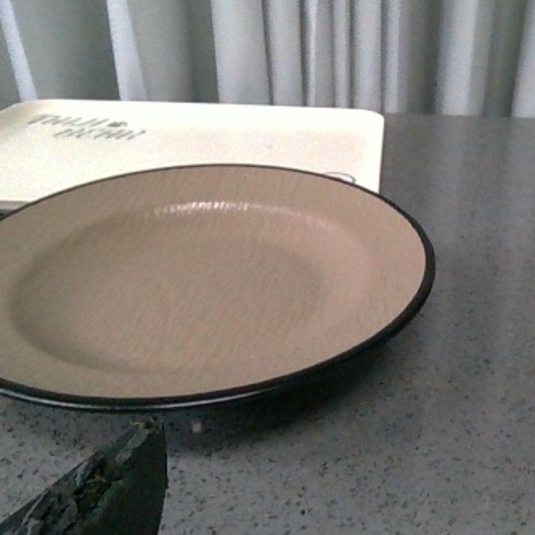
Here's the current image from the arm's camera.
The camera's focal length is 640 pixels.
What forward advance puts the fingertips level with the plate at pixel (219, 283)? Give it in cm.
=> Approx. 21.8 cm.
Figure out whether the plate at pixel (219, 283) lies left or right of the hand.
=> Left, that's it.
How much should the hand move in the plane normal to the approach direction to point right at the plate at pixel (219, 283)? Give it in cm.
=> It's 8.3 cm to the left and 9.4 cm down.
